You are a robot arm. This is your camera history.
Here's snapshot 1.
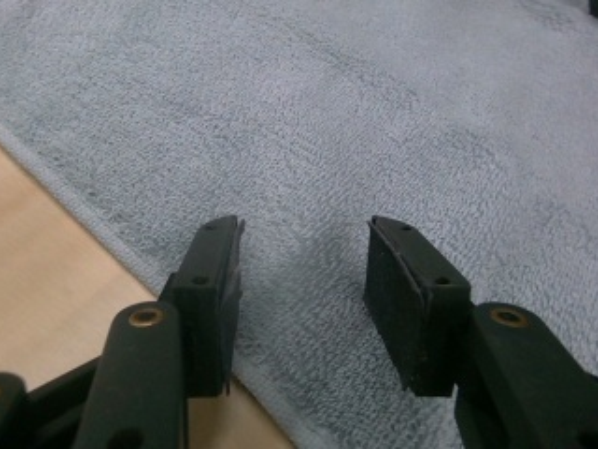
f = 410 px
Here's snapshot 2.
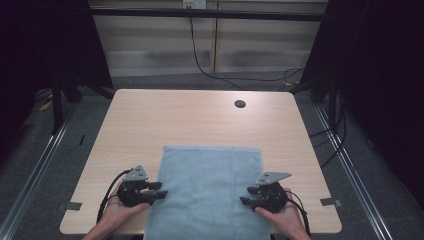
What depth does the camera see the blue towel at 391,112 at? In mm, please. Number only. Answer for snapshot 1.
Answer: 181
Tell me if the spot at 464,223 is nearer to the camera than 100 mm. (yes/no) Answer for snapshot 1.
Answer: no
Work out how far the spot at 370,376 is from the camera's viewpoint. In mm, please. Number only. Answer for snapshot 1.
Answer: 105
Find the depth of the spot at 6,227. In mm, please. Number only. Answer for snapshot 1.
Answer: 127
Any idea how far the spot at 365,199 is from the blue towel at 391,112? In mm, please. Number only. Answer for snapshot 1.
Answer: 50
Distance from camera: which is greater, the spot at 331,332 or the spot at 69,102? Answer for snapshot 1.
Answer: spot at 69,102
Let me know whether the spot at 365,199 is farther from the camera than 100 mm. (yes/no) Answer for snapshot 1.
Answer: yes
